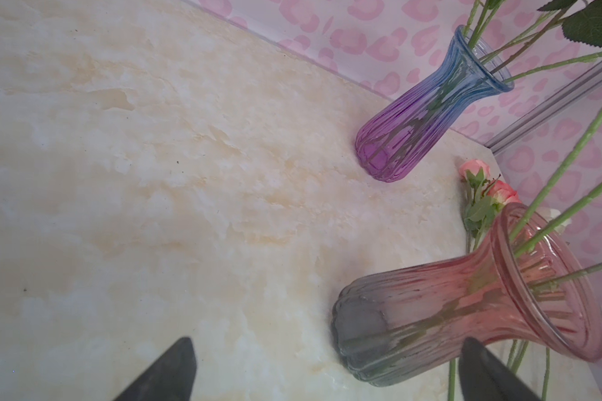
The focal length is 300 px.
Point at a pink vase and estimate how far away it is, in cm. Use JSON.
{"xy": [406, 314], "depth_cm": 26.5}
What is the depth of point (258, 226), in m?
0.346
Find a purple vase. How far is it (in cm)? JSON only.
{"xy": [397, 137], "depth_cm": 45.3}
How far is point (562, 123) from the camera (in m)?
0.754
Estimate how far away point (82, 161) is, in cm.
28.3
